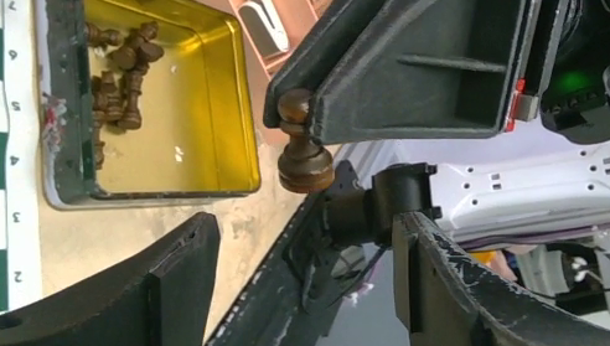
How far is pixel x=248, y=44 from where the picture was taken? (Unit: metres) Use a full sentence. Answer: Pixel x=248, y=44 has a depth from the camera of 0.533 m.
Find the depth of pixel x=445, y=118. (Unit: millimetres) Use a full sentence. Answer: From the viewpoint of this photo, pixel x=445, y=118 is 178 mm away.
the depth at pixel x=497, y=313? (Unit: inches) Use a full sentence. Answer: The distance between the lens and pixel x=497, y=313 is 3.1 in.
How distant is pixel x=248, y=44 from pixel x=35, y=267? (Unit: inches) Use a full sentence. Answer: The distance from pixel x=35, y=267 to pixel x=248, y=44 is 11.2 in.
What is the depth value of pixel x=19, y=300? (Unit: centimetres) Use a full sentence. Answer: The depth of pixel x=19, y=300 is 34.6 cm.
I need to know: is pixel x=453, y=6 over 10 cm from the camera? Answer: yes
